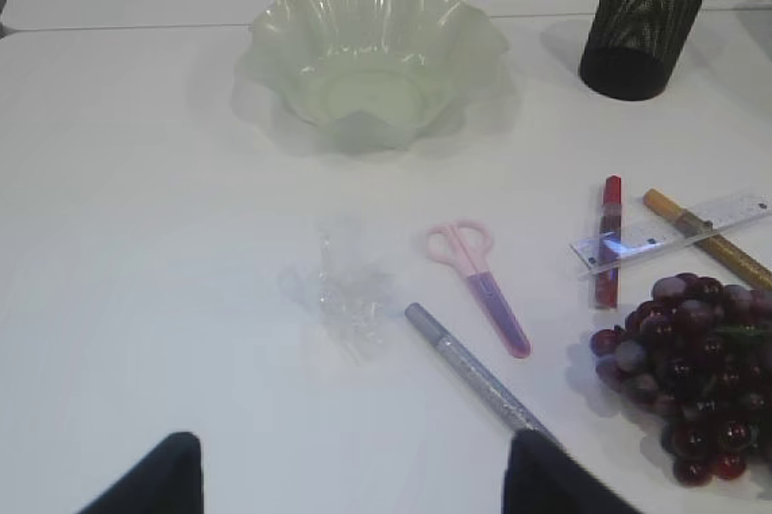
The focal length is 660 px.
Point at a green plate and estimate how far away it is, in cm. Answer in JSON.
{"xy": [375, 68], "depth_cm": 62.0}
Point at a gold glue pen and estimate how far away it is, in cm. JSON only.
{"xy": [707, 244], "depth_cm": 47.7}
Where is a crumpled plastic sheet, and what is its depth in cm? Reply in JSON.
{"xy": [347, 290], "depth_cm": 45.7}
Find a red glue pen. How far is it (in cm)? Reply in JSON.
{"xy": [612, 223], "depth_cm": 48.8}
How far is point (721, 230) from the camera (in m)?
0.485
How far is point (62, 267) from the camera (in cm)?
47.1
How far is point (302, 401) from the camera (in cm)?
40.3
